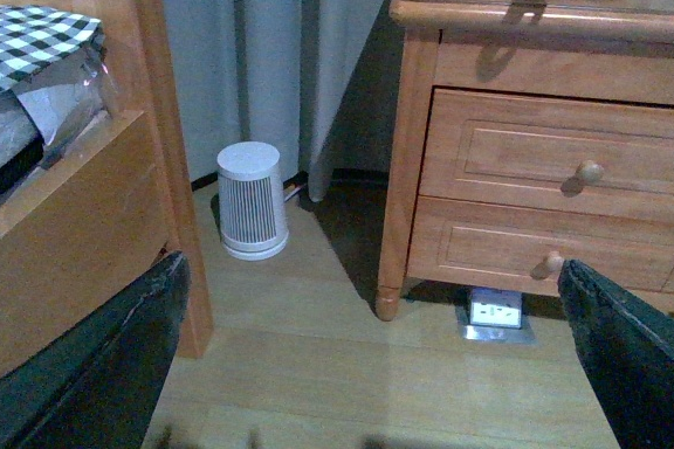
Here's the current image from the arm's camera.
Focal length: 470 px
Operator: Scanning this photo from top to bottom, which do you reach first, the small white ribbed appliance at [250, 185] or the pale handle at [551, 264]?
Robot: The small white ribbed appliance.
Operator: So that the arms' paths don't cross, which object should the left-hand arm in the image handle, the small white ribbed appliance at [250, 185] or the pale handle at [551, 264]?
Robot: The small white ribbed appliance.
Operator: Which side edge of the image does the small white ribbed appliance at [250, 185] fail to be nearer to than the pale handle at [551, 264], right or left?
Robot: Right.
